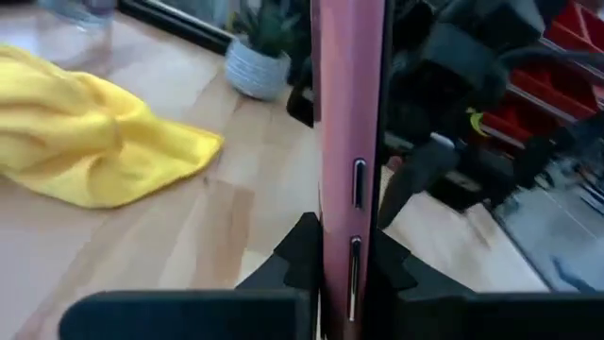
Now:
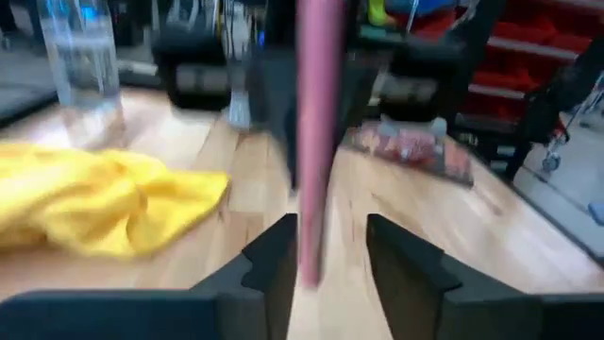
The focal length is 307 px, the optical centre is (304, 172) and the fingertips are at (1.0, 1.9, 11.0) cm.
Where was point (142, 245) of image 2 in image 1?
[104, 194]
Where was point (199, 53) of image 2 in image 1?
out of view
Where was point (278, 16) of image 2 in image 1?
out of view
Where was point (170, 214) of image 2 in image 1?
[147, 167]
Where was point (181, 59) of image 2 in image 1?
out of view
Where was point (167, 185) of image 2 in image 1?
[149, 130]
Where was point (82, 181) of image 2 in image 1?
[44, 98]
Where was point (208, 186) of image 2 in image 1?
[196, 144]
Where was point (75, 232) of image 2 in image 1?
[20, 159]
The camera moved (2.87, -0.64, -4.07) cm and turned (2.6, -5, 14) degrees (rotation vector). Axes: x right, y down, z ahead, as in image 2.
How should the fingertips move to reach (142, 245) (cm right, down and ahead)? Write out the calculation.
Match in image 1: (104, 194)
Lens distortion: small
Without the rotation = (104, 194) rotated by (-2.6, 5, -14) degrees = (151, 249)
Disparity in x = 151 - 142 = 9 px, too small to triangulate
Estimated depth ≈ 25.3 cm
Right of the camera ≈ -13.6 cm
Down from the camera ≈ 6.0 cm
From the fingertips = (right, down, depth) - fingertips = (-13.6, 6.0, 25.3) - (1.0, 1.9, 11.0) = (-14.6, 4.1, 14.3) cm
Between the fingers? no
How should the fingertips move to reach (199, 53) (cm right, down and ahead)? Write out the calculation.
Match in image 1: out of view, so can't triangulate
Estimated depth ≈ 17.2 cm
Right of the camera ≈ -6.0 cm
Down from the camera ≈ -6.8 cm
From the fingertips = (right, down, depth) - fingertips = (-6.0, -6.8, 17.2) - (1.0, 1.9, 11.0) = (-7.0, -8.7, 6.2) cm
Between the fingers? no
